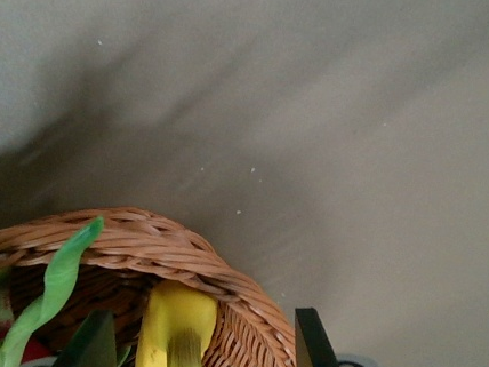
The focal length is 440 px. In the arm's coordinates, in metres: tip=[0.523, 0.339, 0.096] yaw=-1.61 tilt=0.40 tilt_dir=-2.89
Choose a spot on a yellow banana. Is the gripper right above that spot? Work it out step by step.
Yellow banana: at (178, 322)
Spot straight below the gripper: (198, 263)
Error right in the picture ≈ -0.010 m
Error up in the picture ≈ -0.023 m
Picture right, in the arm's axes = (cos(yaw), sin(yaw)) = (cos(-1.61), sin(-1.61)) = (-0.039, -0.999)
Picture up, in the arm's axes = (-sin(yaw), cos(yaw)) = (0.999, -0.039)
Move = error right × picture right + error up × picture up = -0.010 × (-0.039, -0.999) + (-0.023) × (0.999, -0.039) = (-0.023, 0.011) m
New position = tip + move = (0.523, 0.339) + (-0.023, 0.011) = (0.500, 0.350) m
Length of the move = √((-0.023)² + 0.011²) = 0.025 m
Lined up (within 0.02 m)? 0.025 ≥ 0.02, so no
